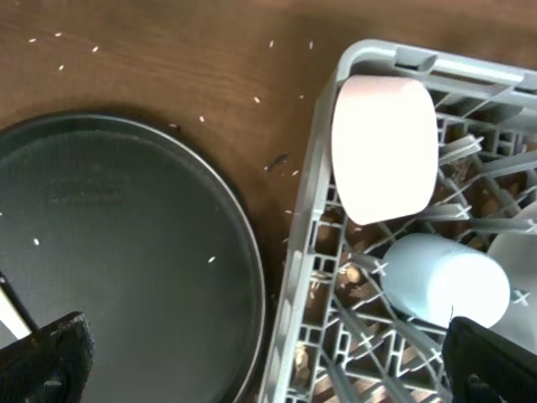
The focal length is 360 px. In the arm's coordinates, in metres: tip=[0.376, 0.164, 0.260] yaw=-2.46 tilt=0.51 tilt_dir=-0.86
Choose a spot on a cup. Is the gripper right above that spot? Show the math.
Cup: at (443, 281)
Spot straight below the gripper: (268, 258)
Offset right in the image ≈ 0.122 m
Offset up in the image ≈ -0.008 m
Image right, in the arm's axes = (cos(yaw), sin(yaw)) = (cos(-2.46), sin(-2.46)) = (-0.777, -0.630)
Image up, in the arm's axes = (-sin(yaw), cos(yaw)) = (0.630, -0.777)
Move = offset right · image right + offset up · image up = 0.122 · (-0.777, -0.630) + (-0.008) · (0.630, -0.777) = (-0.100, -0.071) m
Goal = tip + move = (0.376, 0.164) + (-0.100, -0.071) = (0.276, 0.093) m
Length of the move = √((-0.100)² + (-0.071)²) = 0.123 m
Lined up (within 0.02 m)? 0.123 ≥ 0.02, so no
